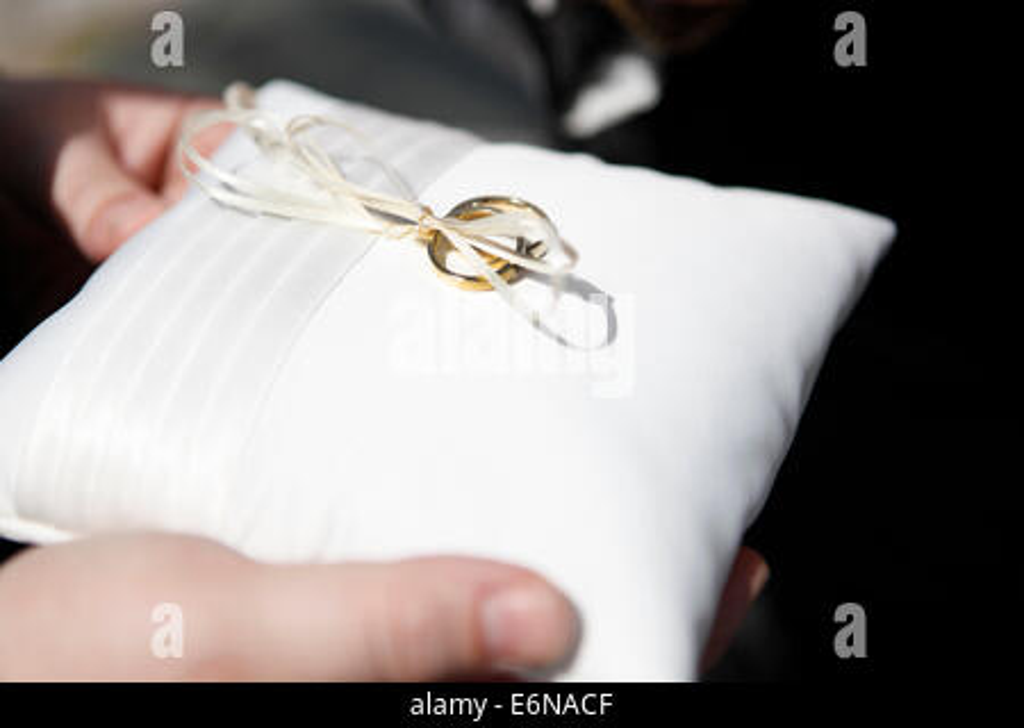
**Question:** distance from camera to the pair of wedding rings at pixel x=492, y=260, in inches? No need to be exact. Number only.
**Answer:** 8

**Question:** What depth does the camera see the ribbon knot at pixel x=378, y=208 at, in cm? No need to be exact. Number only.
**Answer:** 21

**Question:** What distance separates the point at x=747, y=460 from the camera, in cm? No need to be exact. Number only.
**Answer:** 20

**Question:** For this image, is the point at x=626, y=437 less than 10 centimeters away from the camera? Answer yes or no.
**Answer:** No

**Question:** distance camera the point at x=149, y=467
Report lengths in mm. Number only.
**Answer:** 192

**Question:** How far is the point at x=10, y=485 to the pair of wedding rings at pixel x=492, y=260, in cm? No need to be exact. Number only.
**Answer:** 9

